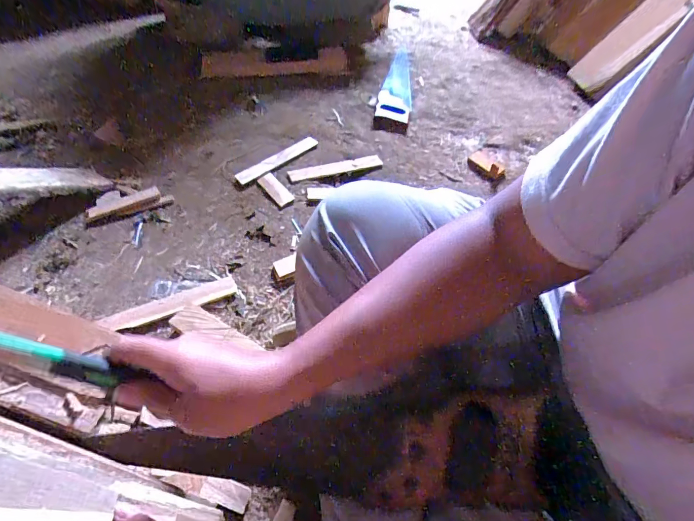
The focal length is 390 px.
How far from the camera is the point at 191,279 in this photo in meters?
0.670

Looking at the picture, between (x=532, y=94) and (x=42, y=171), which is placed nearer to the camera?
(x=42, y=171)

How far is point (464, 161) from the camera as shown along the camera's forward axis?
3.048ft

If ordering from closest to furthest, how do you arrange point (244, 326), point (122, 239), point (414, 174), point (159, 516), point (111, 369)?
point (111, 369)
point (159, 516)
point (244, 326)
point (122, 239)
point (414, 174)

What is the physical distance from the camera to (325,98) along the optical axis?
0.990m

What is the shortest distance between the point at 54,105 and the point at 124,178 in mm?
254

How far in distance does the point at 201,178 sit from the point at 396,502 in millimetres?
706

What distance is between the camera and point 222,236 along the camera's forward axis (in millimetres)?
738

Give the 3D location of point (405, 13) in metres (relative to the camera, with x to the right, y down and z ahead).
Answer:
(0.201, -0.868, 1.412)

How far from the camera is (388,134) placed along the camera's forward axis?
940mm

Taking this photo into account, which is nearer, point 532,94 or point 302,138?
point 302,138

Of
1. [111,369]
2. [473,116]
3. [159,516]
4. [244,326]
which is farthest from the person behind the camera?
[473,116]

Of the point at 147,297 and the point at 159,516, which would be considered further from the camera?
the point at 147,297

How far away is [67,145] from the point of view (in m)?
0.844

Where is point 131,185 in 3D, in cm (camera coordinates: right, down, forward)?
(-45.1, -15.6, 79.5)

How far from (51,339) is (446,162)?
0.825m

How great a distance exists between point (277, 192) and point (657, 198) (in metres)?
0.666

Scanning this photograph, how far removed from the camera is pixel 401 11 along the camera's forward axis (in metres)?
1.425

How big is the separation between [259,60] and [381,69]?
1.131 ft

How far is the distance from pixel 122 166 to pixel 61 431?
1.903 ft

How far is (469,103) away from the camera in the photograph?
1066mm

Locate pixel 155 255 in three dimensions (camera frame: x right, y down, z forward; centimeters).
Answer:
(-35.3, -0.8, 69.5)

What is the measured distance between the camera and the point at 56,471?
0.337 m
